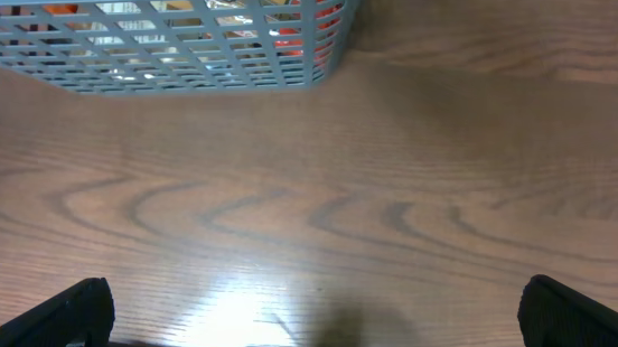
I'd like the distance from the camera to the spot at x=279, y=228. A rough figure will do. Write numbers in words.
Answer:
Forty-five centimetres.
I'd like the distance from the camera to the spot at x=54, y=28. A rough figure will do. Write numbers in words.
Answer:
Twenty-nine centimetres.
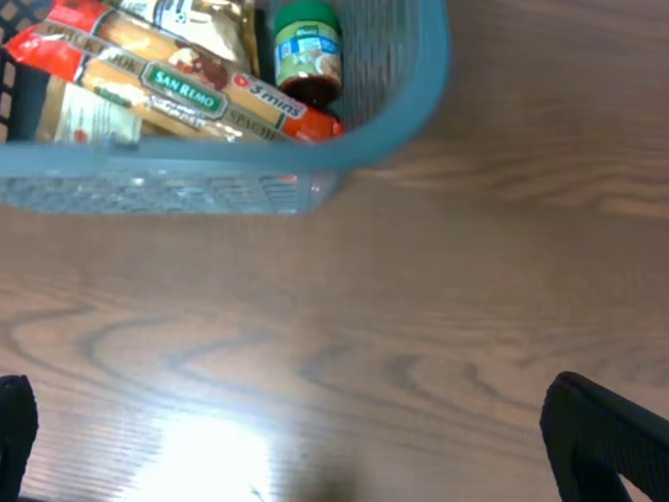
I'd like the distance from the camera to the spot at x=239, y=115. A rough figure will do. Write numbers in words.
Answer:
Forty-one centimetres.
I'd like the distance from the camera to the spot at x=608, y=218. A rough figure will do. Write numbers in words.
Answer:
Fifty-one centimetres.
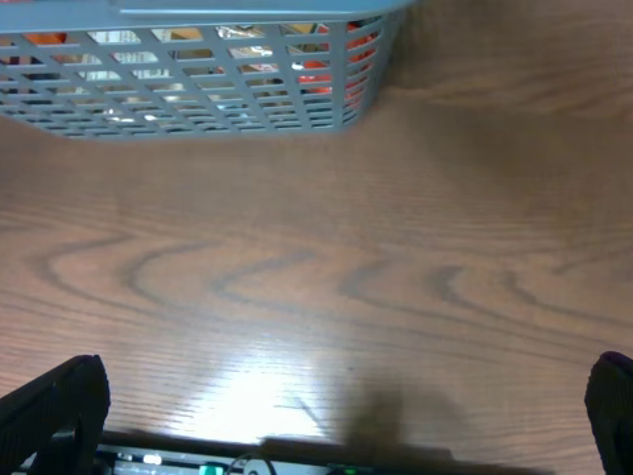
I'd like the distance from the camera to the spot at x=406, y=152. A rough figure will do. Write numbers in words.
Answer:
Forty-seven centimetres.
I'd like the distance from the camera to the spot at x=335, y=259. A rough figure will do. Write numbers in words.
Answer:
Forty-six centimetres.
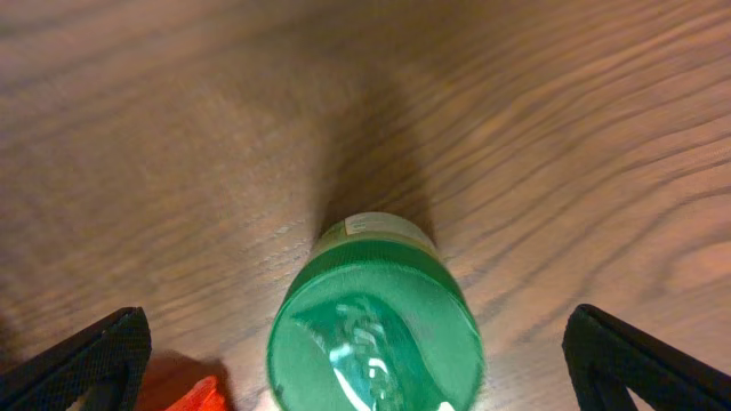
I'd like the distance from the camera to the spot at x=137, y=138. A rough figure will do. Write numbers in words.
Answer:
Eighteen centimetres.
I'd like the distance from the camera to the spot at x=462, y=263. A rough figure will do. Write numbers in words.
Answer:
Nineteen centimetres.
